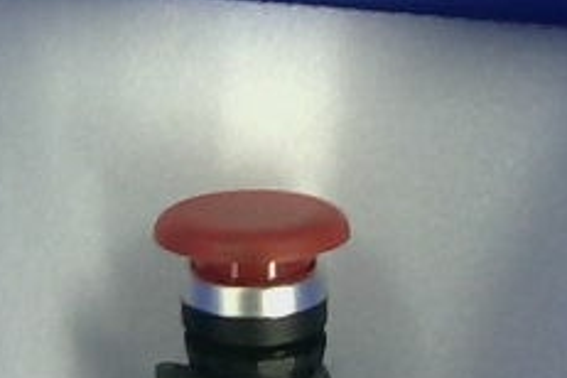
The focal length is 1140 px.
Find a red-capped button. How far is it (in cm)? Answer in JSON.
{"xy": [244, 236], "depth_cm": 21.4}
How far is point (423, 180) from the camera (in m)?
0.25
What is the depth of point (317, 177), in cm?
24.7
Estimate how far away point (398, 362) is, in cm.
25.1
